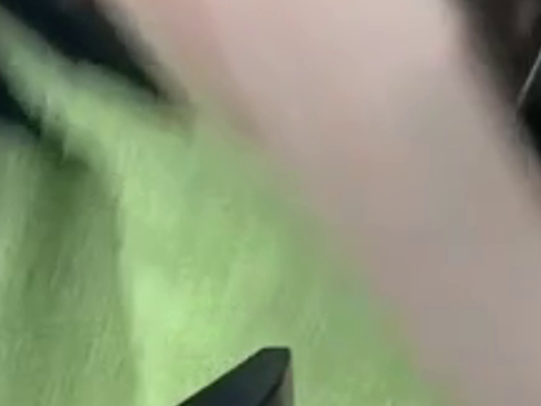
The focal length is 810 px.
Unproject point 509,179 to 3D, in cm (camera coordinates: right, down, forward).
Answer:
(6.0, -0.6, 19.8)

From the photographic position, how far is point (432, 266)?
0.188 meters

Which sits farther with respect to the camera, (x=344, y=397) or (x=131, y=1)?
(x=131, y=1)

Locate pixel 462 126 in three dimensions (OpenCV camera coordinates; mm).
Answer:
(50, -20, 207)

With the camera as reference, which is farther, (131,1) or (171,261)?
(131,1)

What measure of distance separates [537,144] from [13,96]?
12.6cm

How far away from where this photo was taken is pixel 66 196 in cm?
20.3

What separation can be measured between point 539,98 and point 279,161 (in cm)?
6.8

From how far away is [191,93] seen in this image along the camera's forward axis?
0.717 ft

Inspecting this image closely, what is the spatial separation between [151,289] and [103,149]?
0.122 feet

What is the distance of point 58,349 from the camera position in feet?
0.611

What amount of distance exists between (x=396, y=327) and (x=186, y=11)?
109mm

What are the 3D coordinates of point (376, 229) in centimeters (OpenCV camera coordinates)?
(2.6, 0.6, 19.4)

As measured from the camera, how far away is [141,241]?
0.192 metres

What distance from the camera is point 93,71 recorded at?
19.1 cm

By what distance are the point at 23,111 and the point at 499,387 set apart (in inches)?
4.91

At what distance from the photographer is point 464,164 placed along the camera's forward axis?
0.660 feet

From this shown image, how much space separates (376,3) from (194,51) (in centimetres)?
5.3

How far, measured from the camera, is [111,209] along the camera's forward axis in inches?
7.89

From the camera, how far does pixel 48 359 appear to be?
18.5 centimetres
